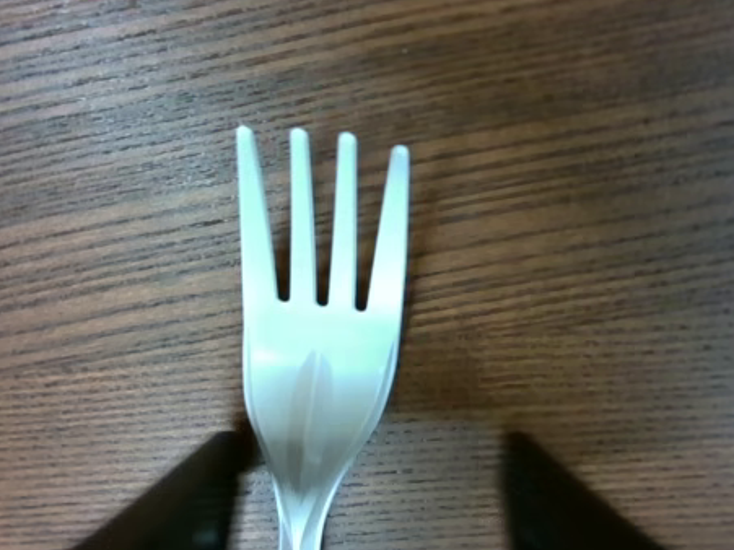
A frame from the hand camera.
- pixel (108,80) depth from viewpoint: 9 centimeters
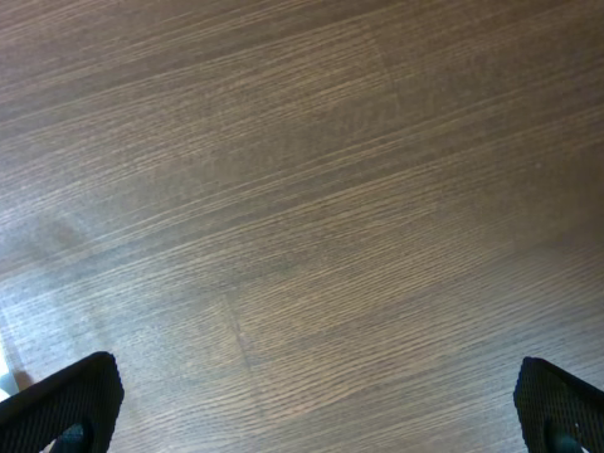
- pixel (374,389) depth from viewpoint: 29 centimeters
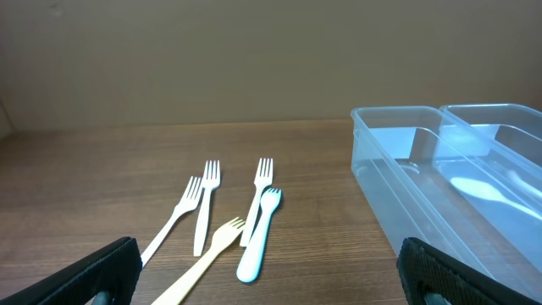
- pixel (384,37) depth from viewpoint: 54 centimeters
